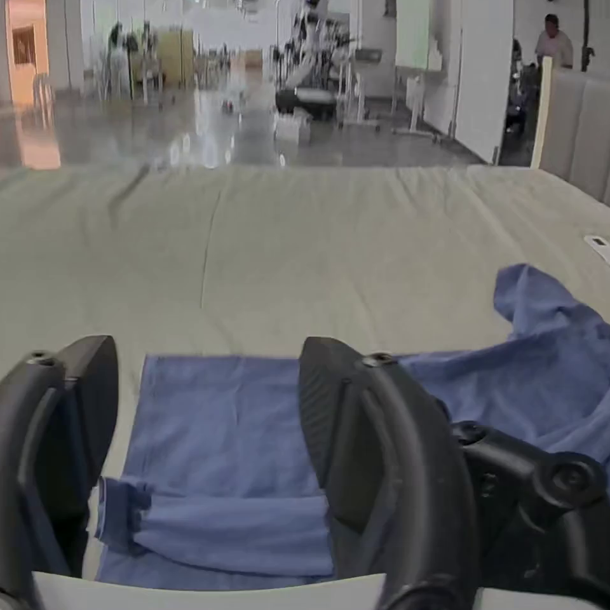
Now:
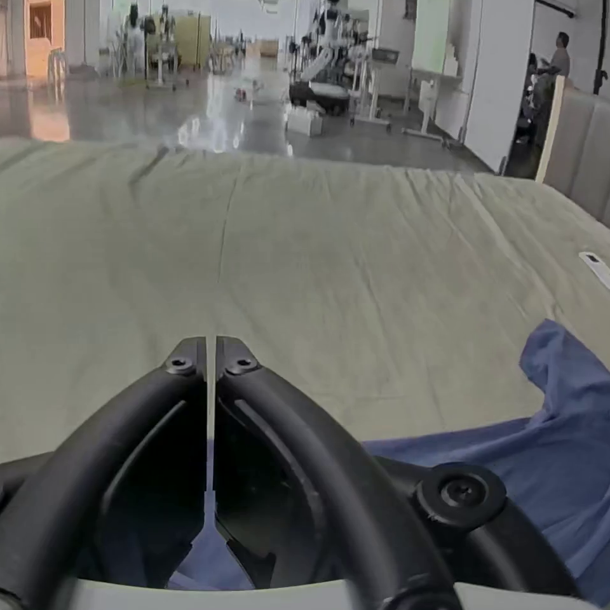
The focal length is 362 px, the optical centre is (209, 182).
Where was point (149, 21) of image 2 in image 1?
[131, 39]
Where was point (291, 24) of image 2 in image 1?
[273, 32]
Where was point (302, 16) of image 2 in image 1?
[283, 23]
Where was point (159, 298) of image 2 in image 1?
[138, 327]
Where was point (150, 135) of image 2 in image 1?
[138, 155]
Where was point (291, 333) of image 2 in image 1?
[280, 356]
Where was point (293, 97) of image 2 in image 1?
[280, 106]
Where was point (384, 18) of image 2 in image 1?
[365, 17]
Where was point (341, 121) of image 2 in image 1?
[329, 126]
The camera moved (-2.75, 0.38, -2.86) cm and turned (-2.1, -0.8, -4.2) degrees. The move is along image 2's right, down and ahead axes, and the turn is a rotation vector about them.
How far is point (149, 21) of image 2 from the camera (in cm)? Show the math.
Match in image 1: (131, 39)
Lens distortion: too large to triangulate
Depth by eye ≈ 576.7 cm
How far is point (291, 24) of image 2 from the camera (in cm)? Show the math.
Match in image 1: (273, 32)
Lens distortion: too large to triangulate
Depth by eye ≈ 624.9 cm
